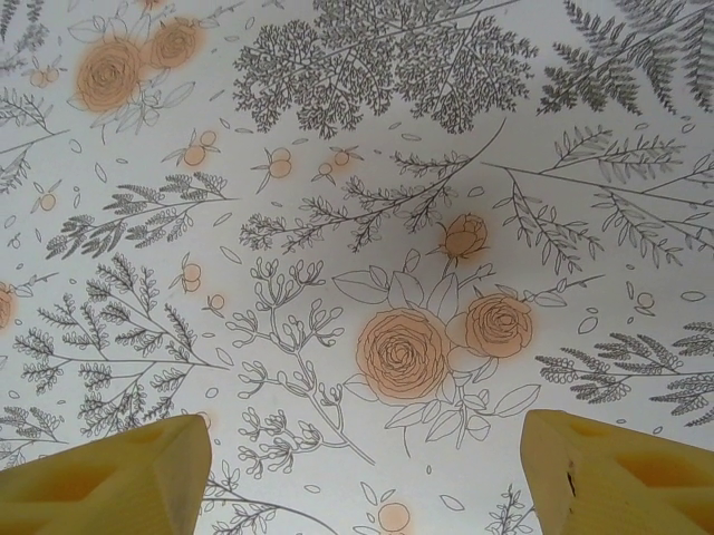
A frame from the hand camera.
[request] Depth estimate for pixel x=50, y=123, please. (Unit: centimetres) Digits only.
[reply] 24.2
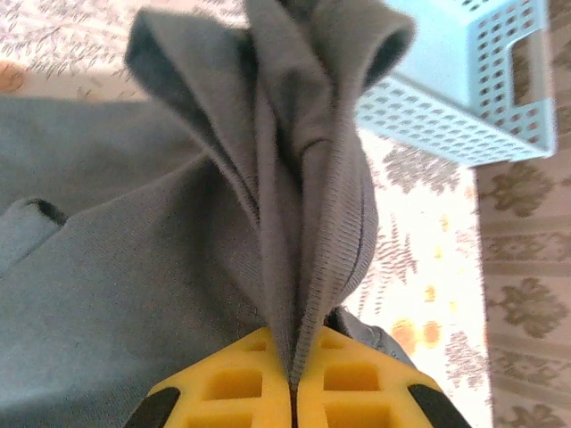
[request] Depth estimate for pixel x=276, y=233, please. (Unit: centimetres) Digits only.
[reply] 7.4
